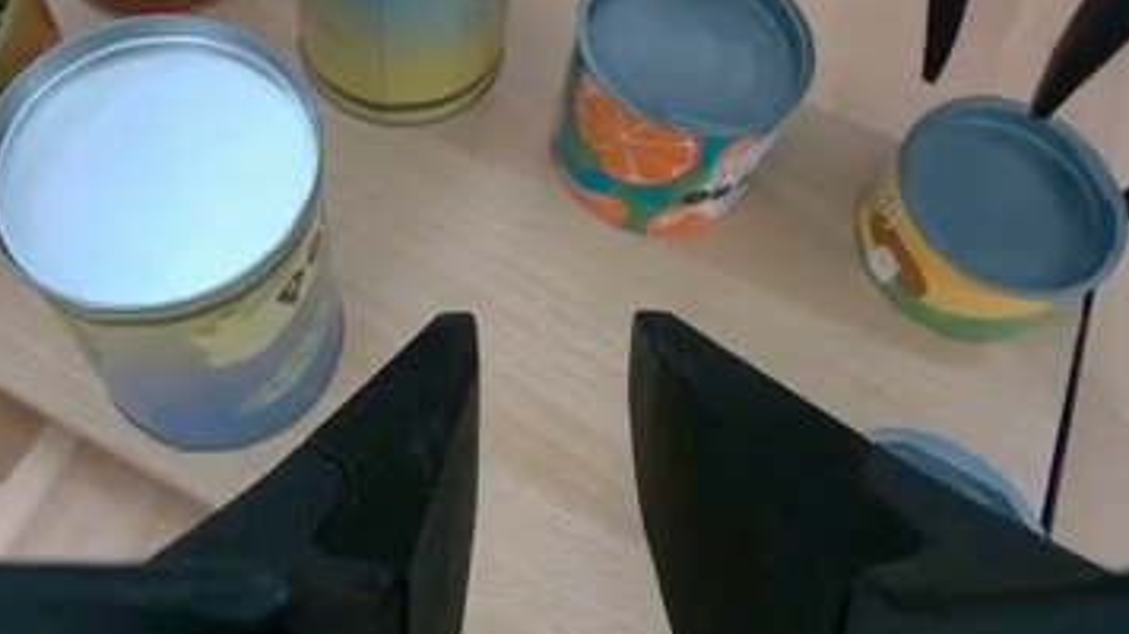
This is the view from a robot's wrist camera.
Which way should the camera turn, right or left, for the white-topped can at (150, 147) to leave the frame before whatever is at the centre of the current view does?
right
If the frame were rotated by one half-turn, where would the carrot-label can at (991, 220) sit relative to the white-topped can at (150, 147), right or left?
left
A speaker who always confuses left and right asks for 'the left one' of the teal-labelled can at (692, 61) and the carrot-label can at (991, 220) in this picture. Which do they actually want, the teal-labelled can at (692, 61) or the carrot-label can at (991, 220)?
the carrot-label can
If y increases upward from the bottom of the image, is the y of the carrot-label can at (991, 220) minus the y of the teal-labelled can at (692, 61) positive or negative?
negative
